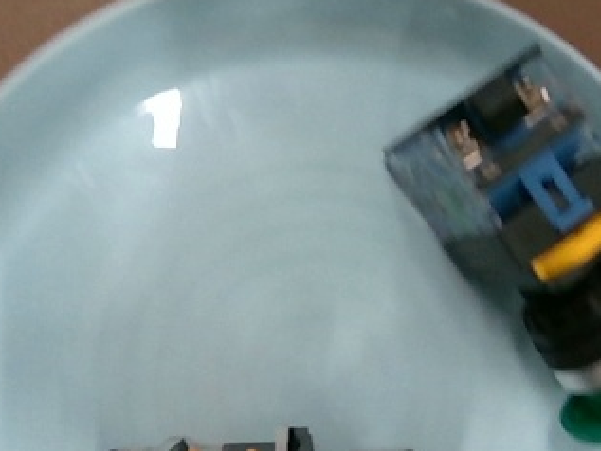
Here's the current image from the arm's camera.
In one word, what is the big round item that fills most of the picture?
Plate
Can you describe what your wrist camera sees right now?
A large, shiny, pale blue round dish fills most of the view, with a brown surface showing at the top corners. On the right is a device with a dark and blue body, metal contacts, a yellow part and a green end. Part of something dark is just visible at the bottom edge.
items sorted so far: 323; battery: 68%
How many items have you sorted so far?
I have sorted 323 items so far.
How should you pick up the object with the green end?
Gently, by its dark body
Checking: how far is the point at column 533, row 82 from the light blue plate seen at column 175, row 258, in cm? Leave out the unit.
8.6
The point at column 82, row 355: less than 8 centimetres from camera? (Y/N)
N
